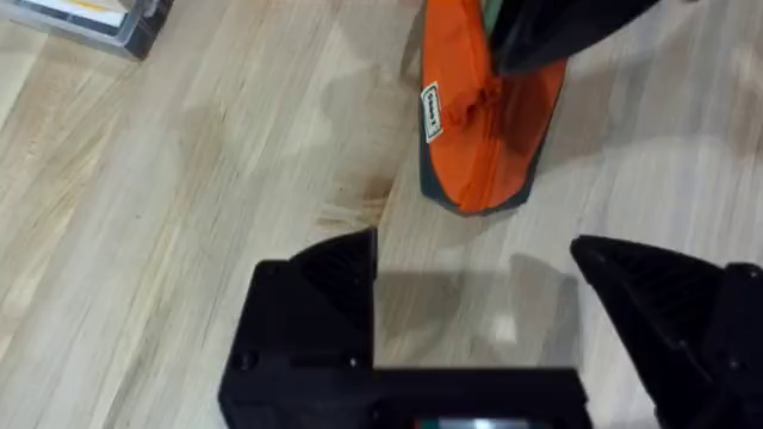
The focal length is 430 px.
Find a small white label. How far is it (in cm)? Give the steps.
Pixel: (430, 94)
Opposite edges: (429, 85), (434, 139)
Apparent span = √((434 − 429)² + (139 − 85)²) = 54 px
Real span ≈ 3.8 cm
Distance = focal length × real span / apparent span = 430 × 3.8 / 54 = 30.3 cm
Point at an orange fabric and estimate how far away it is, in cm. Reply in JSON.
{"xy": [496, 107], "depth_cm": 24.5}
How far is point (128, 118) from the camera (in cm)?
35.3
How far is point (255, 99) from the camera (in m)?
0.35
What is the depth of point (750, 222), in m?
0.31
